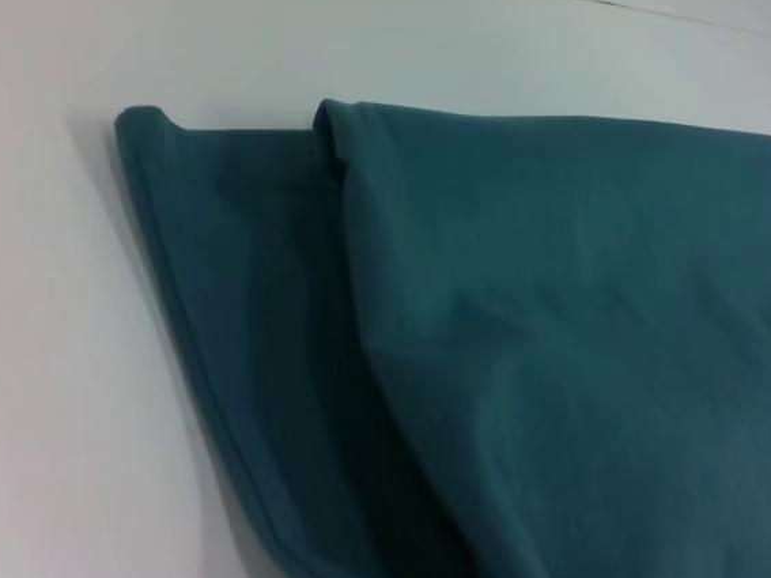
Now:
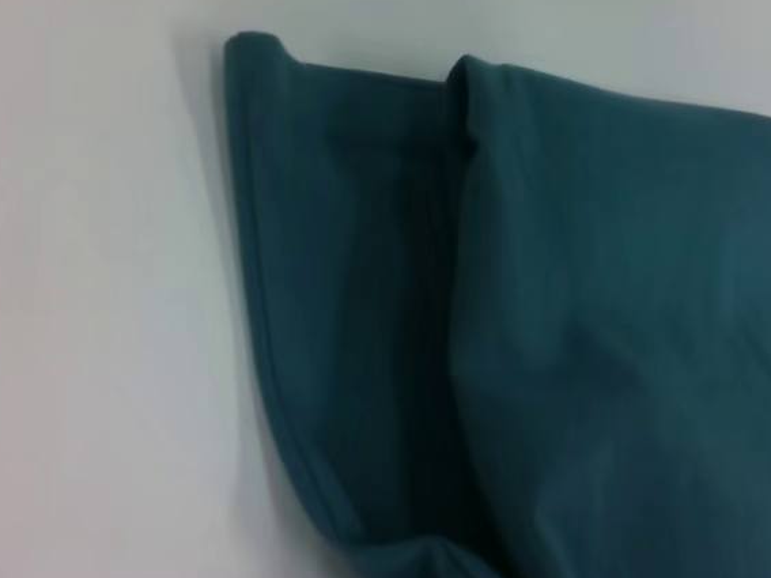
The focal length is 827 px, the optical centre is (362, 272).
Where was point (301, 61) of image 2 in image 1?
[184, 128]
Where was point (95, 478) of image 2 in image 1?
[60, 495]
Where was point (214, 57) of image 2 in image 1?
[106, 133]
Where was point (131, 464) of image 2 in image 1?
[91, 479]
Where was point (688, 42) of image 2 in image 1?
[518, 74]
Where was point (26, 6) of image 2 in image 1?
out of view
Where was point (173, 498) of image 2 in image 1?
[134, 503]
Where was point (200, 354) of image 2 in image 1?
[137, 378]
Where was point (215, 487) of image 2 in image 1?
[171, 489]
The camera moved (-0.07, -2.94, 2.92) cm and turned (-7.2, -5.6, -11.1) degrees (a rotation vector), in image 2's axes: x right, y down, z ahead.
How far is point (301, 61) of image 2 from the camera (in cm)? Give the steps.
Match in image 1: (184, 128)
Lens distortion: small
With the camera's turn undone = (184, 128) rotated by (7.2, 5.6, 11.1) degrees = (304, -3)
Shift in y = -3 - 61 = -64 px
Pixels from centre = -3 - 272 = -275 px
Depth = (focal length × move down - pixels from centre × move ahead) / shift = (827 × (-2.94) - (-275) × 2.92) / (-64) = (-2431.38 - (-803)) / (-64) = -1628.38 / (-64) = 25.4 cm
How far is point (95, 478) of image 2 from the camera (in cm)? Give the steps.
Match in image 1: (60, 495)
Lens distortion: small
With the camera's turn undone = (60, 495) rotated by (7.2, 5.6, 11.1) degrees = (128, 331)
Shift in y = 331 - 478 = -147 px
Pixels from centre = 331 - 272 = 59 px
Depth = (focal length × move down - pixels from centre × move ahead) / shift = (827 × (-2.94) - 59 × 2.92) / (-147) = (-2431.38 - 172.28) / (-147) = -2603.66 / (-147) = 17.7 cm
